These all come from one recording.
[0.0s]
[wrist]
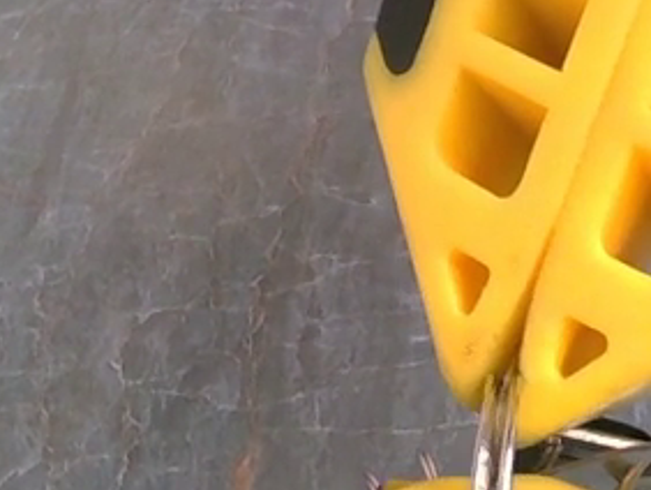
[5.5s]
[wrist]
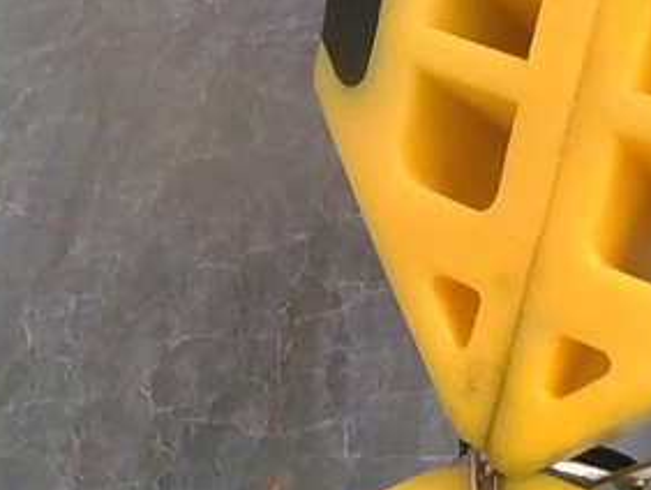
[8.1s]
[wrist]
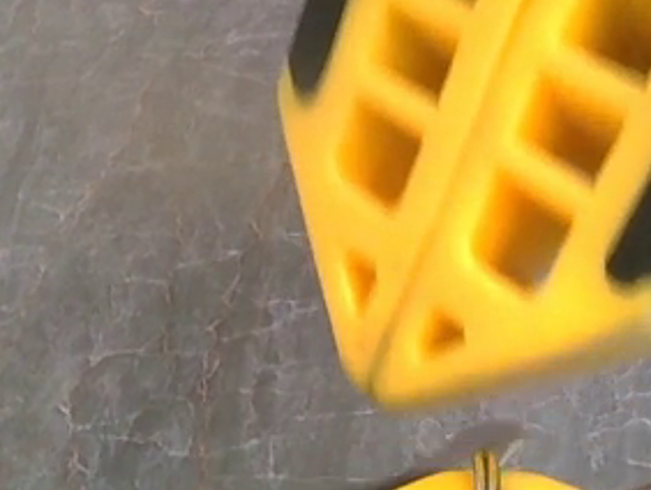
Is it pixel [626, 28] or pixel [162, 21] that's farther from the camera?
pixel [162, 21]

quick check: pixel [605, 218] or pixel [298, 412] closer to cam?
pixel [605, 218]

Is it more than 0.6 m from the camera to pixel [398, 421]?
no

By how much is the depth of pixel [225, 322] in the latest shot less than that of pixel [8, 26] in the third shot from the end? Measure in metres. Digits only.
0.072

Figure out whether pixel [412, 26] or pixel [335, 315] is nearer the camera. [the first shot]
pixel [412, 26]

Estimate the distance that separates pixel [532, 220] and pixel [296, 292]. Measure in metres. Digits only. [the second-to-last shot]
0.207

